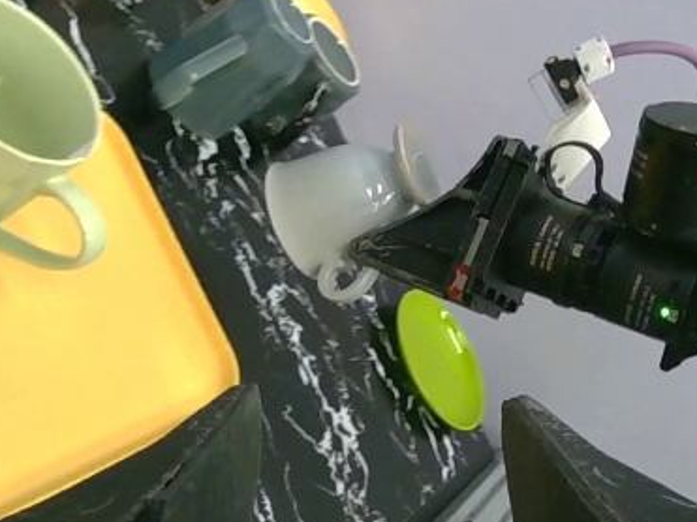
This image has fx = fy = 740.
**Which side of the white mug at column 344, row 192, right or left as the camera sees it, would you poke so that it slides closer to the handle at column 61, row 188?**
Right

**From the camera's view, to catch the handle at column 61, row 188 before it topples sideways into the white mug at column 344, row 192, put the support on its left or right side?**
Right

